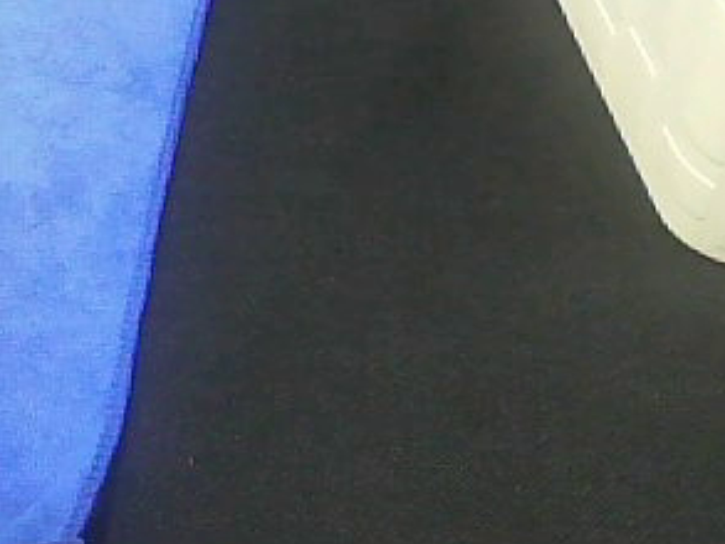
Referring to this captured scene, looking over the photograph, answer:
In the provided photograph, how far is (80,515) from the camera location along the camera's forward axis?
367 millimetres

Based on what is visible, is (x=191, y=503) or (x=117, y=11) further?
(x=117, y=11)

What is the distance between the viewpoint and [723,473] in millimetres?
385

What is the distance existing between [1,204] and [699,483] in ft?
0.839

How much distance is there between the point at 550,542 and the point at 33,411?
166 mm

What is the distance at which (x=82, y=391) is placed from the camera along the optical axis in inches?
15.59

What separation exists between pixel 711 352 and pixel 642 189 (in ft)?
0.238

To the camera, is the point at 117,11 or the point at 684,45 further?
the point at 117,11

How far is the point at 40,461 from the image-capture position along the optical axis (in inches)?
15.01

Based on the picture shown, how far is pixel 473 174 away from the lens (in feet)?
1.508

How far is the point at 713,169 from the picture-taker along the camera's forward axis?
388 millimetres

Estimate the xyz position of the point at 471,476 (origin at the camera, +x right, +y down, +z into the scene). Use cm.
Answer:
(3.4, 6.3, 38.3)

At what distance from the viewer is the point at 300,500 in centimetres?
37.6

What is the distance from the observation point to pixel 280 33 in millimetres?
502

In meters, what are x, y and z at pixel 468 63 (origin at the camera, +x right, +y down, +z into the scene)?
(0.043, -0.084, 0.496)

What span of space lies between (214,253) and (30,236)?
0.064 meters

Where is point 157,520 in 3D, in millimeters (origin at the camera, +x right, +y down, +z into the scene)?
(-61, 74, 370)

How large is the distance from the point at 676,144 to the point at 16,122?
0.791 feet

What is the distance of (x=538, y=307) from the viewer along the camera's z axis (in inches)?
16.65

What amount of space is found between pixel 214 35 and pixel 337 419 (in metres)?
0.184
